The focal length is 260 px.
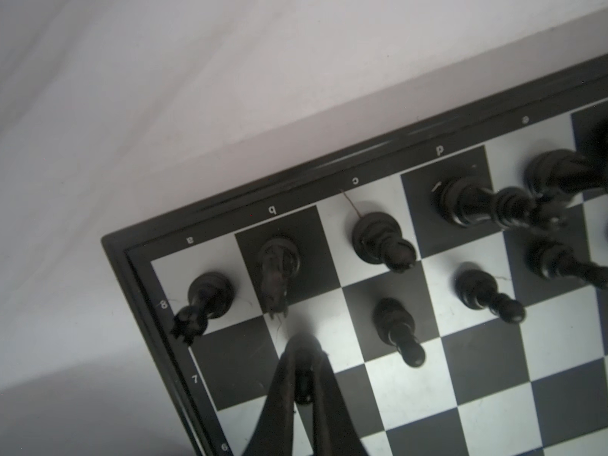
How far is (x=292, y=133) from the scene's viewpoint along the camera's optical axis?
11.9cm

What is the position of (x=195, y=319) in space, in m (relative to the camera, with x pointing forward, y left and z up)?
(0.083, 0.035, -0.027)

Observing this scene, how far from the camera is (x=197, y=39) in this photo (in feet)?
0.364

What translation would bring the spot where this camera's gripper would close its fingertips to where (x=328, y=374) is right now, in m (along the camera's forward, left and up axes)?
(-0.014, -0.008, 0.006)

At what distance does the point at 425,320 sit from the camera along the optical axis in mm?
114

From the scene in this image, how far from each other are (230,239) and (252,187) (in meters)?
0.022

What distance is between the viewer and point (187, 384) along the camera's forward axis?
0.117 m

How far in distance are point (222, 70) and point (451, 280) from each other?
0.437 feet

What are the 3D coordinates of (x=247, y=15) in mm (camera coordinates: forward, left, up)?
(110, 25, 87)

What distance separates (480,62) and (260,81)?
0.331 ft

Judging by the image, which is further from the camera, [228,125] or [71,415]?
[71,415]

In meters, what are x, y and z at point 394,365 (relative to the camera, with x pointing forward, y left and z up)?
(0.118, -0.041, -0.058)

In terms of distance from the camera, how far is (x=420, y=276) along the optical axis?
110 mm

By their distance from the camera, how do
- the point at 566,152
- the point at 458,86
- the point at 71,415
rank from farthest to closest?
the point at 71,415 → the point at 458,86 → the point at 566,152

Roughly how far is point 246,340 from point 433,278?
8.5 cm

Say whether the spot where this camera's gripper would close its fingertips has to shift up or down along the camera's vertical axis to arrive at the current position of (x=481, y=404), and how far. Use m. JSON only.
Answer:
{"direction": "down", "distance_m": 0.029}

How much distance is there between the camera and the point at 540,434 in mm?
127

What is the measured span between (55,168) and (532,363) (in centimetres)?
23.7

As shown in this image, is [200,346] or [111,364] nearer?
[200,346]

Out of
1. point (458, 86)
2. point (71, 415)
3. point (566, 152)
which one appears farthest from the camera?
point (71, 415)

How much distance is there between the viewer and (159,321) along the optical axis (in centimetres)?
11.2

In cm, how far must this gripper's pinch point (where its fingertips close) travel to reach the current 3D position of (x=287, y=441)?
3.1

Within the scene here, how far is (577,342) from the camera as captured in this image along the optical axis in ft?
0.389

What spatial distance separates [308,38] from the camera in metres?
0.112

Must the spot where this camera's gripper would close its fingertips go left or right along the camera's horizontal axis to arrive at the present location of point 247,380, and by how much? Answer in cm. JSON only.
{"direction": "left", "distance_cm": 2.5}

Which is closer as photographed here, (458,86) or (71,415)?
(458,86)

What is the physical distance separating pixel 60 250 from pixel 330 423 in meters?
0.144
